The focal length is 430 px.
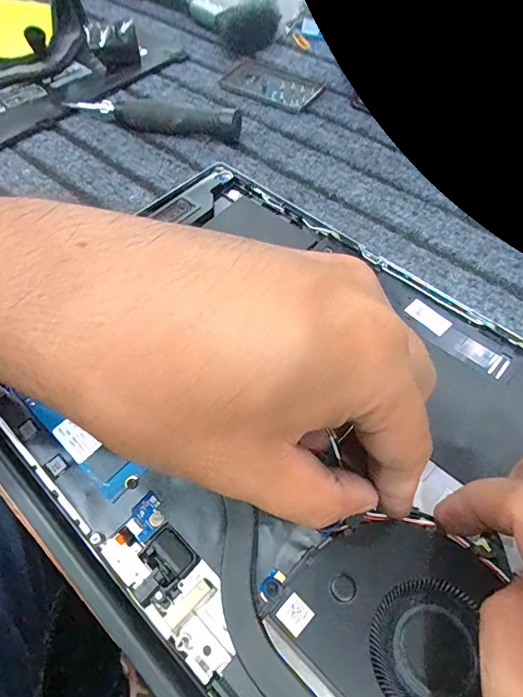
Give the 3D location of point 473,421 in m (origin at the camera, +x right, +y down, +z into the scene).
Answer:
(0.095, 0.033, 0.193)

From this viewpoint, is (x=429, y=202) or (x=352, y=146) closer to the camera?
(x=429, y=202)

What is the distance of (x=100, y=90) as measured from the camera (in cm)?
37.7

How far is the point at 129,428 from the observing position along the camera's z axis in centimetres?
9.8

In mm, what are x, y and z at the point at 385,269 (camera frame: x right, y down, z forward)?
(69, -44, 238)

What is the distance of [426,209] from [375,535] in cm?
20.6

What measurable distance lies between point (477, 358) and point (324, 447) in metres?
0.10

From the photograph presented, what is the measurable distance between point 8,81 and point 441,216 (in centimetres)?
37.4

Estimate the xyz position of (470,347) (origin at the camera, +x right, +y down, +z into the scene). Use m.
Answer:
(0.103, -0.001, 0.211)

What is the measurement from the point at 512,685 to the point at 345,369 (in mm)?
96

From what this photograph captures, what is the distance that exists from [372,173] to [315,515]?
0.817 ft

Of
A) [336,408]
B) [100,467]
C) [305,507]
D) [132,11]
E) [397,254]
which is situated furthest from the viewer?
[132,11]

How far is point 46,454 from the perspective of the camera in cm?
18.7

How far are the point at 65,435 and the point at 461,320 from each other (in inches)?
7.81

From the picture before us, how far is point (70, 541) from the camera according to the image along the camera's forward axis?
17.1 cm

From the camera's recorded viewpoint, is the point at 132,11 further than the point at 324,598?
Yes

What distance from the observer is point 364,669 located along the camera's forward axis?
0.14 meters

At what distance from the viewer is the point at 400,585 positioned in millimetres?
156

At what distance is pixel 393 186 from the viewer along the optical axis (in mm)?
290

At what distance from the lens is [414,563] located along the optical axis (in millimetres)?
160

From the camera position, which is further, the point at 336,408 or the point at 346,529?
the point at 346,529

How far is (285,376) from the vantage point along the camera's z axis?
9.3 cm

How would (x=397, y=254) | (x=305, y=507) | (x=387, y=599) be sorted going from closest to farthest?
1. (x=305, y=507)
2. (x=387, y=599)
3. (x=397, y=254)
